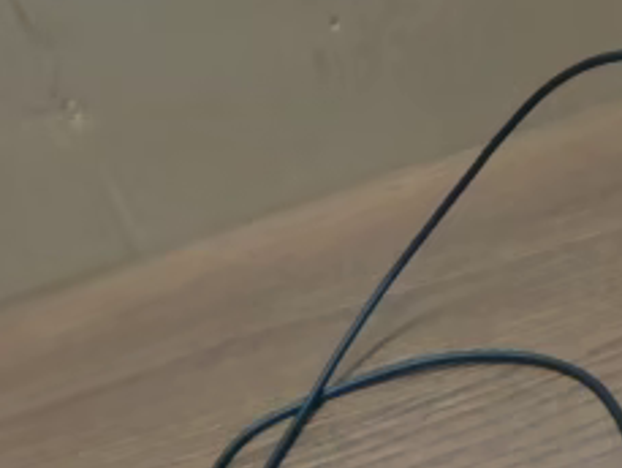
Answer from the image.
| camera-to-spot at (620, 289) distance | 423 mm. |
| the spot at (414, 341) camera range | 447 mm. |
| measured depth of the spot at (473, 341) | 430 mm. |
